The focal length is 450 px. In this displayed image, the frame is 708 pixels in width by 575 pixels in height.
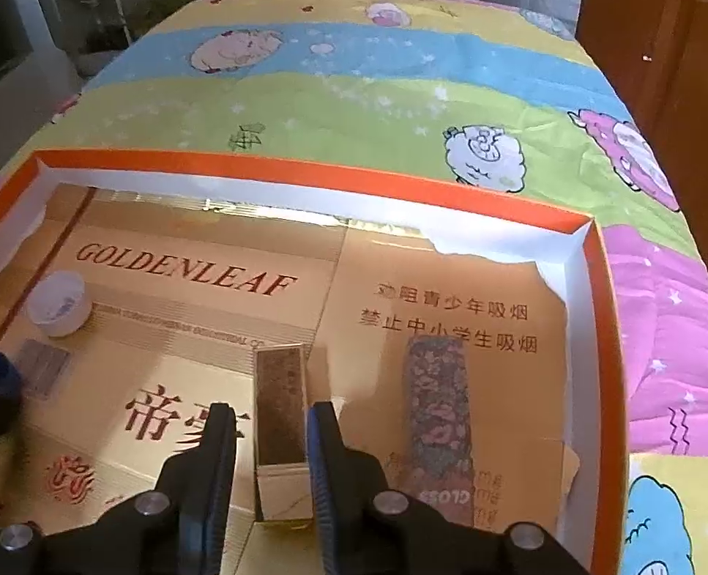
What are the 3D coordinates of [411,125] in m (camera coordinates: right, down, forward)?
(0.039, -0.102, 0.273)

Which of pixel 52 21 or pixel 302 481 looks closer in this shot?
pixel 302 481

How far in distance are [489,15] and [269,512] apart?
523mm

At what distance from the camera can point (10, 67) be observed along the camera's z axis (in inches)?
70.52

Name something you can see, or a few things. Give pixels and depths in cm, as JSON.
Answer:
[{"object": "colourful sheep-print cloth", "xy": [354, 83], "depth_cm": 30.9}, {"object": "dark patterned box", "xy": [438, 420], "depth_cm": 13.5}, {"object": "gold box", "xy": [280, 412], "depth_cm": 13.5}, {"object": "tray", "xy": [599, 361], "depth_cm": 15.0}]

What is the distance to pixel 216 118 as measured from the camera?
280 mm

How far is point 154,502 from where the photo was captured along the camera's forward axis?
0.236 ft

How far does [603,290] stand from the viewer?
16.0 cm

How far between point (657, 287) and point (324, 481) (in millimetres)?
206

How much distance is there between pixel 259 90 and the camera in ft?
1.000

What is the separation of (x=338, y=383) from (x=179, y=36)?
0.427 m

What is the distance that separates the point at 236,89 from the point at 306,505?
0.959 feet

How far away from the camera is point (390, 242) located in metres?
0.205

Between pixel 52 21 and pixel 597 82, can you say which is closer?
pixel 597 82

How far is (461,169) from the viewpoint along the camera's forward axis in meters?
0.247

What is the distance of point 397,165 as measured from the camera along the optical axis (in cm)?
24.6

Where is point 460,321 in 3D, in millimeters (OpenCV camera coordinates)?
(44, 14, 180)

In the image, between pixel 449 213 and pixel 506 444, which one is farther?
pixel 449 213
